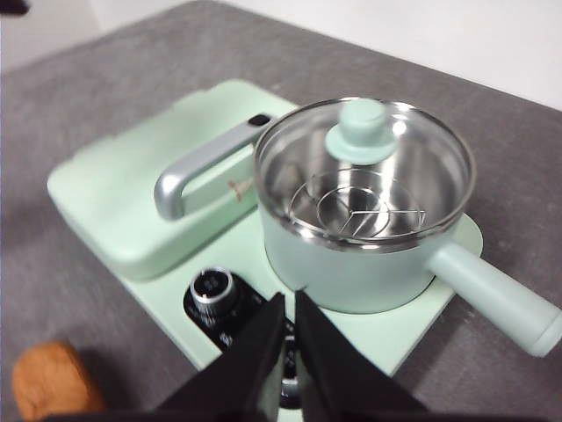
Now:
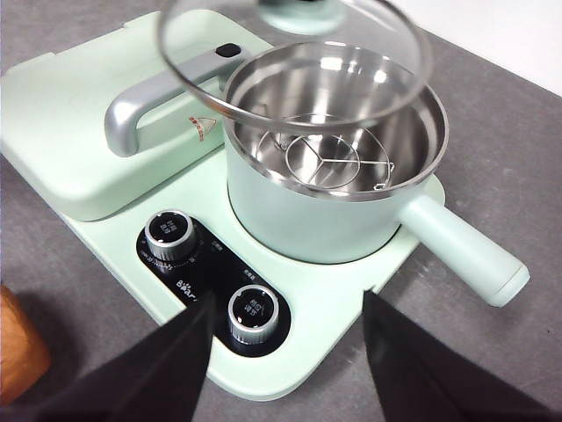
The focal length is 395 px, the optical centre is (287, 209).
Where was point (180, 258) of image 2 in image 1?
[222, 313]
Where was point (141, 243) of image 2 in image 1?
[188, 299]
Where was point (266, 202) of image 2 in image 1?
[298, 257]
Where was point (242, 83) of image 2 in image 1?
[272, 148]
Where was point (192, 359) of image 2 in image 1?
on the gripper
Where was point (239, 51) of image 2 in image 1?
[268, 120]
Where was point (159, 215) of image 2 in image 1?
[202, 273]
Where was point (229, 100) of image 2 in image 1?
[259, 164]
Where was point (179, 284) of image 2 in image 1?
[222, 337]
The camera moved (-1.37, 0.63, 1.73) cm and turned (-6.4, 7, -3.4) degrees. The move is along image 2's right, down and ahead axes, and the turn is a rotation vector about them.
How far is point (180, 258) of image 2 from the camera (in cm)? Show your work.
In image 1: (222, 313)
Lens distortion: small
With the camera's turn undone = (222, 313) rotated by (6.4, -7, 3.4) degrees = (168, 264)
Disparity in x = 168 - 180 = -12 px
Pixels from centre = 168 - 287 = -119 px
Depth = (focal length · move right - pixels from centre · move ahead) / disparity = (395 · (-1.37) - (-119) · 1.73) / (-12) = (-541.15 - (-205.87)) / (-12) = -335.28 / (-12) = 27.9 cm
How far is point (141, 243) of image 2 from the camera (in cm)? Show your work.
In image 1: (188, 299)
Lens distortion: small
With the camera's turn undone = (188, 299) rotated by (6.4, -7, 3.4) degrees = (133, 249)
Disparity in x = 133 - 141 = -8 px, too small to triangulate
Depth ≈ 29.3 cm
